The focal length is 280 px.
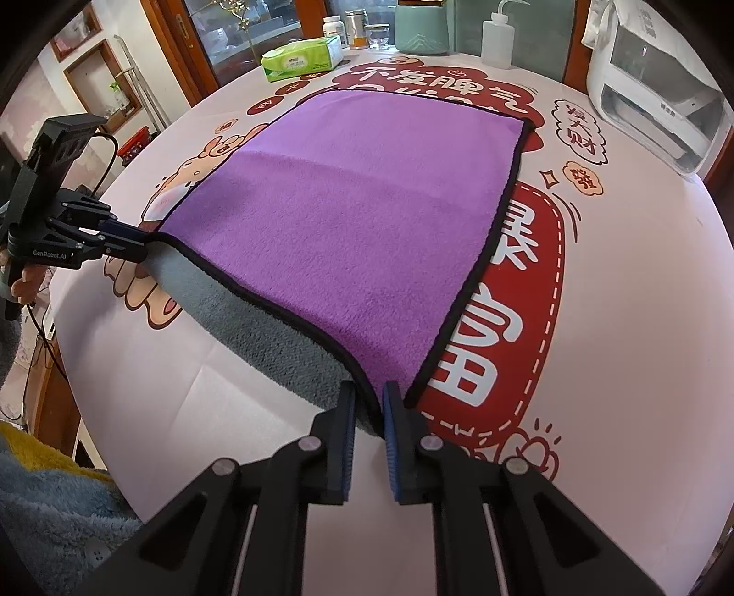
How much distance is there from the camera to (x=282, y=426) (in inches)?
5.75

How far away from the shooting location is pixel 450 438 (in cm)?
13.4

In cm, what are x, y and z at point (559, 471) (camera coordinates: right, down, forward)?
(11.0, 9.0, 11.5)

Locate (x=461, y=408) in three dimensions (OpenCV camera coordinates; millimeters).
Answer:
(50, 50, 139)

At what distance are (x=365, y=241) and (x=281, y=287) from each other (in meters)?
0.063

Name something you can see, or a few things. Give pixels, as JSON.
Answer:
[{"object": "worktop", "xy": [642, 321]}]

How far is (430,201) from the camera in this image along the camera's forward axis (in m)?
0.193

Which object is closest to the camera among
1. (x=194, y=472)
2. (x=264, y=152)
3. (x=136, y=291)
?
(x=194, y=472)

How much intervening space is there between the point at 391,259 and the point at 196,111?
1.980 feet

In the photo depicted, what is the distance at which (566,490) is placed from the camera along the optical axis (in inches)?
4.28

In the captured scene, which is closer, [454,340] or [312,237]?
[454,340]

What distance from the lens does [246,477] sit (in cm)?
6.1

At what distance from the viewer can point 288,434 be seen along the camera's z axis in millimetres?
143

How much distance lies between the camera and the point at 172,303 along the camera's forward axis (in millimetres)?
190

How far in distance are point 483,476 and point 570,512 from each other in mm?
28

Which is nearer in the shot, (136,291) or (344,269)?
(344,269)

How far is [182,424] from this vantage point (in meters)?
0.151

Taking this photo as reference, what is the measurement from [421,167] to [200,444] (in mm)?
267
